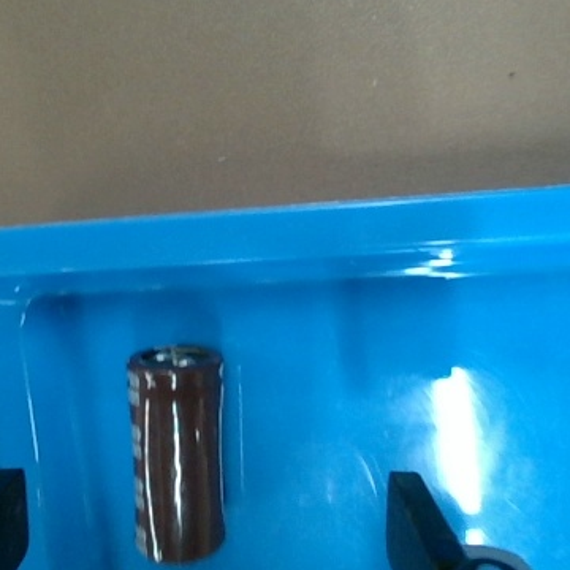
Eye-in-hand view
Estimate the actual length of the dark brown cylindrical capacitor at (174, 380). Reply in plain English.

I'd guess 2.6 inches.

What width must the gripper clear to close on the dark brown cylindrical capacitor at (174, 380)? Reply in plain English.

Something like 1.0 inches.

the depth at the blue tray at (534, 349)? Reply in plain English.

7.3 inches.

